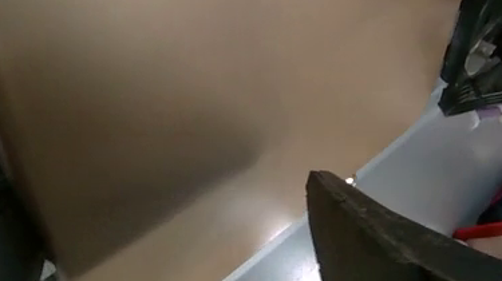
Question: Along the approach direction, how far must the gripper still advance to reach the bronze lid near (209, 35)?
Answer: About 9mm.

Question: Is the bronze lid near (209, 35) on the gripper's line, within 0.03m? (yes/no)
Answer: No.

